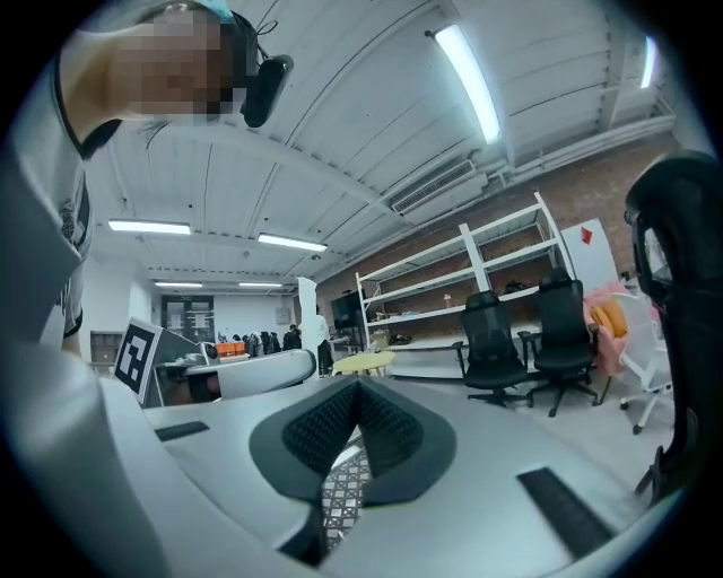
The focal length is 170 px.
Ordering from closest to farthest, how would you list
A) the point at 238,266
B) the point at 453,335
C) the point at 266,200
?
1. the point at 266,200
2. the point at 453,335
3. the point at 238,266

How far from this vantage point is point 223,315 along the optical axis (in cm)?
391.5

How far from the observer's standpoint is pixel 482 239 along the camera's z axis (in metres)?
1.816

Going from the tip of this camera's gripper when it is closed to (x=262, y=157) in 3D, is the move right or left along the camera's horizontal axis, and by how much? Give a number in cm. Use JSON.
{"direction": "left", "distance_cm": 85.1}

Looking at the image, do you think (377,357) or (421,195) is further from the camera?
(421,195)

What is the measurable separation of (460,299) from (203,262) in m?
4.631

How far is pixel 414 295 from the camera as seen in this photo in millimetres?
2656

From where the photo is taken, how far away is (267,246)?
269.1 cm

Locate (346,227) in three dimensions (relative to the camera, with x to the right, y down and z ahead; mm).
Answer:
(-252, -918, 2649)

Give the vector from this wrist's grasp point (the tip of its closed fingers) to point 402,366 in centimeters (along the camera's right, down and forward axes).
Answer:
(62.9, 119.7, 231.5)

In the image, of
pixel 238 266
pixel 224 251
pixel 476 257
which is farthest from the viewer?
pixel 238 266

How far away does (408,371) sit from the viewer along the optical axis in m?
2.172

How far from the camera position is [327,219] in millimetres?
2468

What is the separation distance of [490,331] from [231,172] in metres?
2.879

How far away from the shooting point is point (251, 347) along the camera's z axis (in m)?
3.144

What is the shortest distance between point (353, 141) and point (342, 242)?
1.968 meters

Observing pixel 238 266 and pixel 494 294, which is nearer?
pixel 494 294

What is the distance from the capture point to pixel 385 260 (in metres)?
3.097

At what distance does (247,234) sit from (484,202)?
3.519 m

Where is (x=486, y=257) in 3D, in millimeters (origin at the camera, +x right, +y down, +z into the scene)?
(1626, -349, 1931)

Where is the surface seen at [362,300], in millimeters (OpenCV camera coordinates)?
(2, 260, 2715)

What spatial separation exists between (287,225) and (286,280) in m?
2.266

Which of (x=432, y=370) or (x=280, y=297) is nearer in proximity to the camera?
(x=432, y=370)

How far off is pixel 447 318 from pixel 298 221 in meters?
2.586

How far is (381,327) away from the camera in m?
2.986

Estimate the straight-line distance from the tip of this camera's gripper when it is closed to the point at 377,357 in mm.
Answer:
1407

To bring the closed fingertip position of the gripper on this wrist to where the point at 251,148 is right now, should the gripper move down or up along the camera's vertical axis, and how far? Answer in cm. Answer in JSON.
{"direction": "up", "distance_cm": 116.8}
